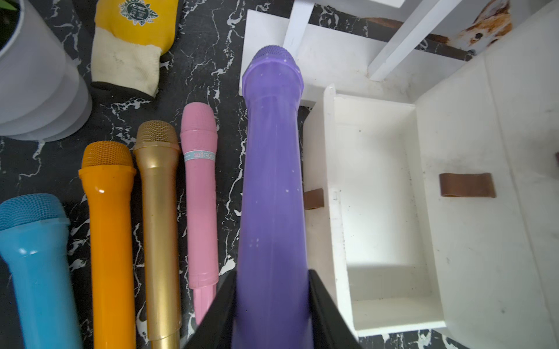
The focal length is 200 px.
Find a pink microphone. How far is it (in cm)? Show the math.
Location: (201, 196)
Opposite edges: (187, 213), (216, 213)
Apparent size = 216 − 187 = 29 px
Physical size ≈ 3.2 cm
Distance = focal length × physical size / apparent size = 200 × 3.2 / 29 = 22.1 cm
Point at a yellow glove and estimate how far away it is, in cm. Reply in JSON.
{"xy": [133, 45], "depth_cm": 26.8}
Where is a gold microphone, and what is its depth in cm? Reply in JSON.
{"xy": [158, 212], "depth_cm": 21.0}
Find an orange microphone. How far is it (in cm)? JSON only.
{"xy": [110, 227], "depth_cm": 20.0}
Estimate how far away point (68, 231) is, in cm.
20.9
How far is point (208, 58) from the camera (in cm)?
31.1
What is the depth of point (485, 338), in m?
0.156
